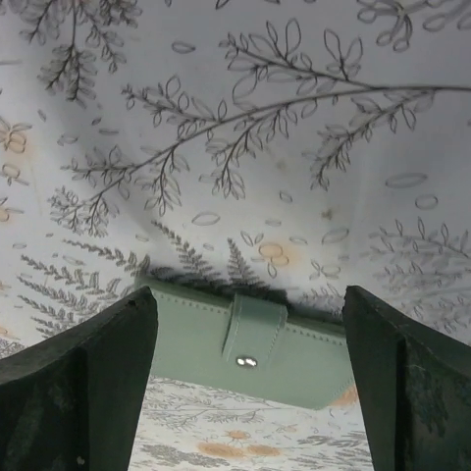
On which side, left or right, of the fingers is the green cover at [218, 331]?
Left.
